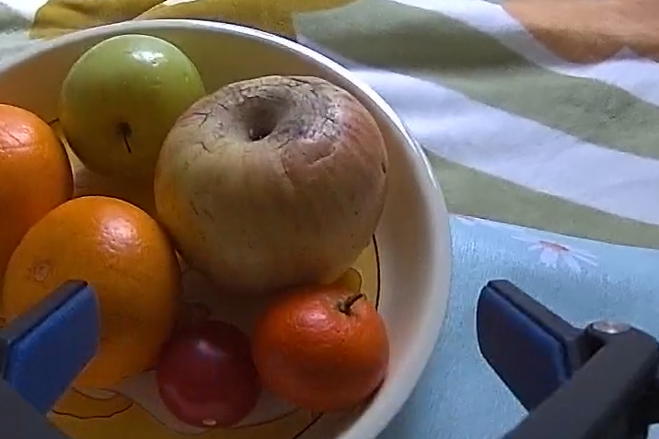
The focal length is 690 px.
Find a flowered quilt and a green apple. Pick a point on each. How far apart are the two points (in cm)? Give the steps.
Flowered quilt: at (613, 37), depth ≈ 61.1 cm
Green apple: at (122, 96), depth ≈ 23.6 cm
Gap across the image ≈ 38.6 cm
Depth gap = 61.1 - 23.6 = 37.5 cm
Distance = sqrt(gap across the image^2 + depth gap^2) = sqrt(38.6^2 + 37.5^2) = 53.8 cm
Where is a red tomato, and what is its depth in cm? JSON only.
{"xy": [204, 369], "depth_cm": 18.8}
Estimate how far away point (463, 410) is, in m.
0.21
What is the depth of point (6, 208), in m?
0.21
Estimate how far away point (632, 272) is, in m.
0.25
